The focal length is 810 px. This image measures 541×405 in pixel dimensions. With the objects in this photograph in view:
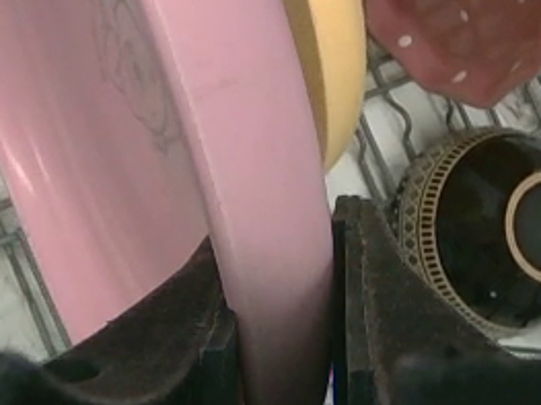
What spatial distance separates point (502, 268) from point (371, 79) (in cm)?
12.7

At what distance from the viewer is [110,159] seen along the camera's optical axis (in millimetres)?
228

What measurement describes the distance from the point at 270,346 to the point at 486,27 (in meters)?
0.275

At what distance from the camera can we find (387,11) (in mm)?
413

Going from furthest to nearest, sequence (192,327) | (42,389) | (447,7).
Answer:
(447,7)
(192,327)
(42,389)

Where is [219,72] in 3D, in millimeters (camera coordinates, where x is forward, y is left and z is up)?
(89, 6, 14)

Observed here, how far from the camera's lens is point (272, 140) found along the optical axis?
3.80 inches

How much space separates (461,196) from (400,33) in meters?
0.092

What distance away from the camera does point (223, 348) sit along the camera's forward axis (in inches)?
3.30

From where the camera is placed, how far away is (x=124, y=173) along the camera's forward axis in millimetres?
223

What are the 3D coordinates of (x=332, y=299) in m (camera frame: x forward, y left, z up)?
(0.112, -0.009, -0.013)

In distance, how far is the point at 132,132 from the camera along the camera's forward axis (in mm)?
209

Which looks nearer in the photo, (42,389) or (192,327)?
(42,389)

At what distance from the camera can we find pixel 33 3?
22.6 cm

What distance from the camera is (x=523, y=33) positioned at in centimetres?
31.0

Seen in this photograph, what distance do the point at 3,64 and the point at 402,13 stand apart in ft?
0.741

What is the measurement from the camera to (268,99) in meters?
0.095

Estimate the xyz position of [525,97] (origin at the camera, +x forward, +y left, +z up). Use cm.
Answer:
(45.9, -15.0, 6.1)

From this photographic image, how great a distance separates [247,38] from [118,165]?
0.449ft

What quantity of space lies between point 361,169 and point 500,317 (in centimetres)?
10.3

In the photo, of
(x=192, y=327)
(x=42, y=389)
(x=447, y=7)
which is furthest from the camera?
(x=447, y=7)
